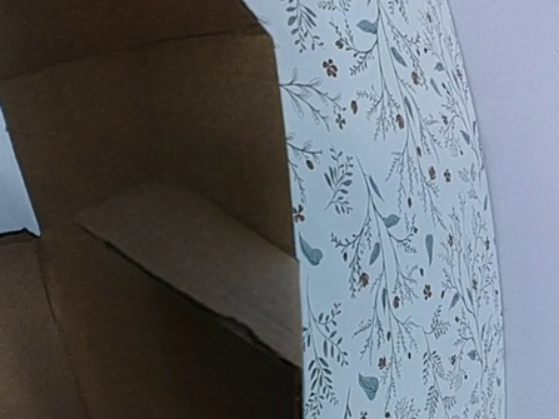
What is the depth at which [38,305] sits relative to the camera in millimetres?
165

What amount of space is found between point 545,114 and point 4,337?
611 mm

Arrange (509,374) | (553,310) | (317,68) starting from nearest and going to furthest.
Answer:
(317,68)
(553,310)
(509,374)

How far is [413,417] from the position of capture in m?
0.372

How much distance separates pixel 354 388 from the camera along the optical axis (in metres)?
0.314

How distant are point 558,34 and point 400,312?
1.411ft

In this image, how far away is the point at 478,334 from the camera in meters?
0.494

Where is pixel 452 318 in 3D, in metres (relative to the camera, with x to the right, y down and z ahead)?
(0.194, 0.120, 0.441)

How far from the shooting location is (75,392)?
0.559 feet

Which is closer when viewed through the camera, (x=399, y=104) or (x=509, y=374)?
(x=399, y=104)

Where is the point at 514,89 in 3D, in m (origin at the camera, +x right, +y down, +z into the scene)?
(0.322, -0.171, 0.515)

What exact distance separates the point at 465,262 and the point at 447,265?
0.056 metres

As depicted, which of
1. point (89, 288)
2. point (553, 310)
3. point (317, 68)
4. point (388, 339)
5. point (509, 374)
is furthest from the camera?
point (509, 374)

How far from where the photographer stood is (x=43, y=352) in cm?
16.2

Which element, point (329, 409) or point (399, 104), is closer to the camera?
point (329, 409)

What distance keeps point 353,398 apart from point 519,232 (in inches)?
15.10

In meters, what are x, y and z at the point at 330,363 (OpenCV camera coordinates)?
(0.037, 0.113, 0.298)

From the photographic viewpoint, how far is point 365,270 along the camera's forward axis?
13.27 inches

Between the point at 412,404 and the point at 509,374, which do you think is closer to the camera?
the point at 412,404

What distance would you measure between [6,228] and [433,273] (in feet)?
1.256

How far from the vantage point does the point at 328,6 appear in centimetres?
34.4

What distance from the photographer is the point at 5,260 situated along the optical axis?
0.510 feet

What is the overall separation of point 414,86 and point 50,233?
0.390 meters
